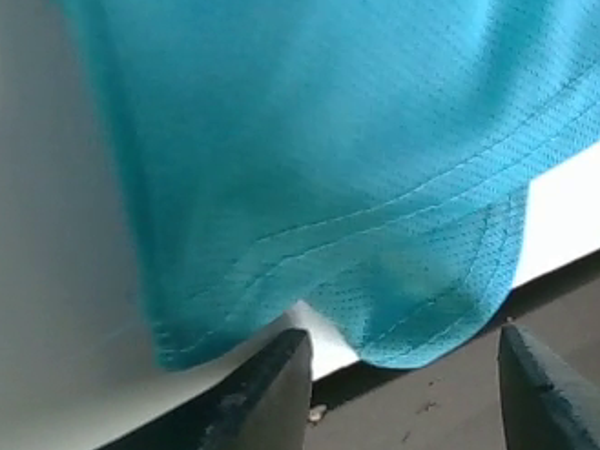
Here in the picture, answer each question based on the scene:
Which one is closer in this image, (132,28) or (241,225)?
(132,28)

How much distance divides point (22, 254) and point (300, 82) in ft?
0.16

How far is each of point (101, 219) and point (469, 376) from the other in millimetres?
128

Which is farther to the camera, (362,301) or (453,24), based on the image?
(362,301)

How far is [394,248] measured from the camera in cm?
14.3

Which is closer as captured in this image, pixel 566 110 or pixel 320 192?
pixel 320 192

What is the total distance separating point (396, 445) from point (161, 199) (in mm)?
114

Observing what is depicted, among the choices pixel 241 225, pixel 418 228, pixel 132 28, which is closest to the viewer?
pixel 132 28

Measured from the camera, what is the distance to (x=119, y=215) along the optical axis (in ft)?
0.38

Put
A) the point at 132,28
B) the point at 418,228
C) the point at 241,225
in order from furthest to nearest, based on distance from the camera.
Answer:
the point at 418,228
the point at 241,225
the point at 132,28

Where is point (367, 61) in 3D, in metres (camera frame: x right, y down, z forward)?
(0.012, -0.028, 0.122)

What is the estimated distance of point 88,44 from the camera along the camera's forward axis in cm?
9.8

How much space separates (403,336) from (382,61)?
62 millimetres

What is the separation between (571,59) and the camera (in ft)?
0.48

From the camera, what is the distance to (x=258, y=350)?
5.45 inches

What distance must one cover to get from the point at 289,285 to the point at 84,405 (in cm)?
4.0

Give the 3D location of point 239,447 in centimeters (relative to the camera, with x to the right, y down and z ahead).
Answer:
(-0.8, 3.1, 10.0)

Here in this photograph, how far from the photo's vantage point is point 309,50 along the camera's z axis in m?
0.12

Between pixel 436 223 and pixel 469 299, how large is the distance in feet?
0.08

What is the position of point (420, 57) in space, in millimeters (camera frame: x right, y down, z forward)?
(22, -30, 127)

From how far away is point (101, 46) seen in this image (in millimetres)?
99

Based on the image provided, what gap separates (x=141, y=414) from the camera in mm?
134

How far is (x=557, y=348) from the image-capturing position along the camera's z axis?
23.6cm
